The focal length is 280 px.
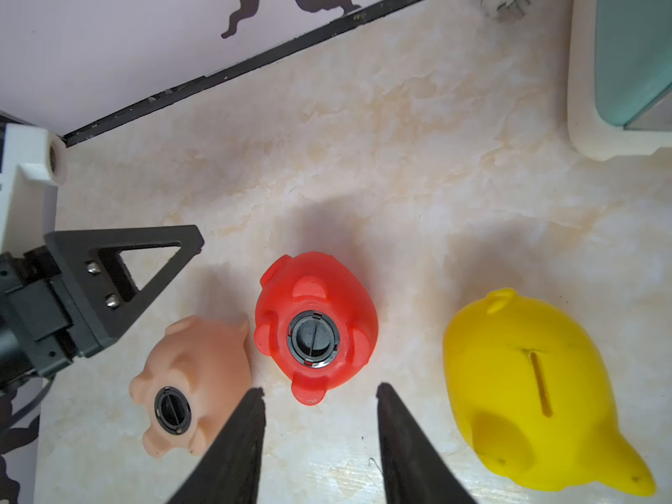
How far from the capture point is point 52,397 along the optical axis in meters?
0.46

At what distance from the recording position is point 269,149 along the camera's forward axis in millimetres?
371

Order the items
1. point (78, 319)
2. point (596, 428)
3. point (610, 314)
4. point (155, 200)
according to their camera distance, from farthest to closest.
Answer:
point (155, 200), point (610, 314), point (596, 428), point (78, 319)

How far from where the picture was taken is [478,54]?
303mm

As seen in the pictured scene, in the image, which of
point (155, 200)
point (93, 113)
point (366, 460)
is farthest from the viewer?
point (93, 113)

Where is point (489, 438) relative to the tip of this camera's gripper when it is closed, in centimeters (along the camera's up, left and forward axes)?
(-5.9, -9.9, 8.7)

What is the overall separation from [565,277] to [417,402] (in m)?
0.17

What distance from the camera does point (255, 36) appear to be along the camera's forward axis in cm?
38.7

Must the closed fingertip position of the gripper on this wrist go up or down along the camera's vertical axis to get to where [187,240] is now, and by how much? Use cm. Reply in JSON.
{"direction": "up", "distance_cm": 5.5}

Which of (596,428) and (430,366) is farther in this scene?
(430,366)

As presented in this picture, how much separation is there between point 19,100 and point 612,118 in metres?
0.79

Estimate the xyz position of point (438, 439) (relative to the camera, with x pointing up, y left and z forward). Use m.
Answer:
(-0.166, -0.097, 0.282)

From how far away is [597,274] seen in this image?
0.26 m

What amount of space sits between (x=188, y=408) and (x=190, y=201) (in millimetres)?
263

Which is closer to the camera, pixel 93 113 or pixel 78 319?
pixel 78 319

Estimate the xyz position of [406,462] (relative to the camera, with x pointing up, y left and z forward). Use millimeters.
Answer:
(-49, -17, 73)

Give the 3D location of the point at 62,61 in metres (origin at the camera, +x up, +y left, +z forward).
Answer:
(0.265, 0.408, 0.386)

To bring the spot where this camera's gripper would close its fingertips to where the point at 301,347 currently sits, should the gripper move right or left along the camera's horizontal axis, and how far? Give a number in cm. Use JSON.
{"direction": "left", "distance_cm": 2.4}

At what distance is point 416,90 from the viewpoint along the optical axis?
1.046 feet

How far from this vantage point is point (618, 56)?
21.5 cm

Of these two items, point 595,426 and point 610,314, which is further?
point 610,314

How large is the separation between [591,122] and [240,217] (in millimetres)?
369

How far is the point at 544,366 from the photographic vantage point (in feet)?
0.59

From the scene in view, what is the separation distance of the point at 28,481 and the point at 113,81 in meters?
0.67

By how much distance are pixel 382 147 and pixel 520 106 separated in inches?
5.36

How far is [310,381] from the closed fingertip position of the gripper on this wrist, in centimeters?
14.2

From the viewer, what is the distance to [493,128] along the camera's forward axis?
292 mm
